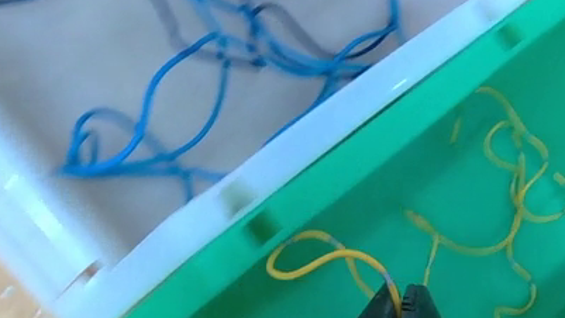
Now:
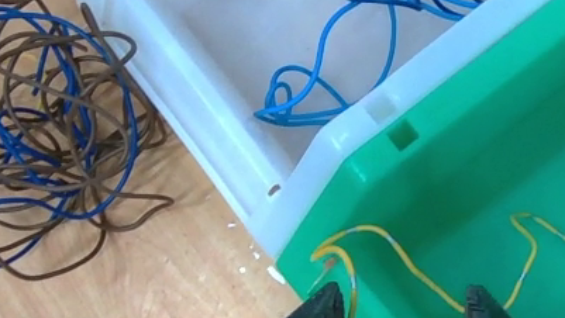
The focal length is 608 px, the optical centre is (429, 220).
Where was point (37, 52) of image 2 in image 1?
out of view
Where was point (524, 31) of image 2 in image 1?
[389, 118]
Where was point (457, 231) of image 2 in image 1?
[291, 292]
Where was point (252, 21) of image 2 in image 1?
[43, 45]
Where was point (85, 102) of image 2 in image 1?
out of view
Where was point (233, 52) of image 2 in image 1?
[15, 81]
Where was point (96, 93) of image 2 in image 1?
out of view
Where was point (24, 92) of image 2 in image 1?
out of view
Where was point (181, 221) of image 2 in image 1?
out of view
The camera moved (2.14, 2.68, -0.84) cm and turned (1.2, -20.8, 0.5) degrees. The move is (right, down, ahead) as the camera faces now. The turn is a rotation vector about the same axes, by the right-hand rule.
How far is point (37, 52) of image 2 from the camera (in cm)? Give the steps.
Match in image 1: out of view, so can't triangulate
Depth by eye: about 24.6 cm
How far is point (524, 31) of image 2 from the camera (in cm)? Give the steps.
Match in image 1: (389, 118)
Lens distortion: small
Corrected for the turn = (389, 118) rotated by (-1.2, 20.8, -0.5) degrees = (614, 126)
Disparity in y = 126 - 31 = 95 px
Pixels from centre = 126 - 220 = -94 px
Depth = (focal length * move down - pixels from centre * move ahead) / disparity = (608 * 2.68 - (-94) * (-0.84)) / 95 = (1629.44 - 78.96) / 95 = 1550.48 / 95 = 16.3 cm
